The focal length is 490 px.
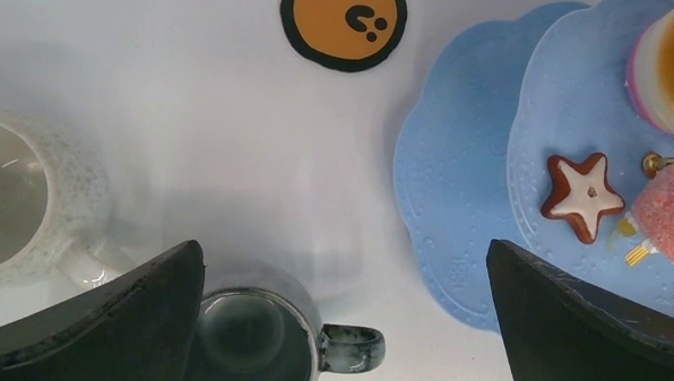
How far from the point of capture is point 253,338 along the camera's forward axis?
32.3cm

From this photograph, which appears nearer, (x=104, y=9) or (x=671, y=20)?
(x=671, y=20)

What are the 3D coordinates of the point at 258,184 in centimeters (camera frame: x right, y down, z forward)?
(-5.3, -0.4, 33.4)

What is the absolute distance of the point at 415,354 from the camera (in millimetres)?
349

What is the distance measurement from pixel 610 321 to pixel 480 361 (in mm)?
301

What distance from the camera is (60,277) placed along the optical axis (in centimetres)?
31.3

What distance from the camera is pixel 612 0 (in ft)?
0.849

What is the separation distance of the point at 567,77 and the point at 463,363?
0.215 metres

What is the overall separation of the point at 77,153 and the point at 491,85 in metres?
0.273

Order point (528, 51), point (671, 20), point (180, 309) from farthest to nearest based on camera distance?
point (528, 51) → point (671, 20) → point (180, 309)

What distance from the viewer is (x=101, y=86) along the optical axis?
32.0cm

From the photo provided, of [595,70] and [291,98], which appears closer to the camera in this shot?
[595,70]

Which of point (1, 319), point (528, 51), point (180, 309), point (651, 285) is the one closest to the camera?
point (180, 309)

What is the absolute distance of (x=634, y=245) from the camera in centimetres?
25.9

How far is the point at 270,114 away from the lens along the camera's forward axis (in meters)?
0.337

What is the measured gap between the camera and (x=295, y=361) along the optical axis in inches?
11.22

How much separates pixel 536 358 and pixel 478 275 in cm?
24.2

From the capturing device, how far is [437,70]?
342 millimetres

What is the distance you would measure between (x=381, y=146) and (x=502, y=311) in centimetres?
22.6

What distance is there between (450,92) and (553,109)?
0.325ft

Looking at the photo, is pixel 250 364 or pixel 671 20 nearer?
pixel 671 20

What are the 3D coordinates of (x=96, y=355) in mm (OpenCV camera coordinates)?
(-42, 29, 86)

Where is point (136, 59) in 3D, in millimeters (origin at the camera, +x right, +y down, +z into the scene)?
(-132, -87, 324)
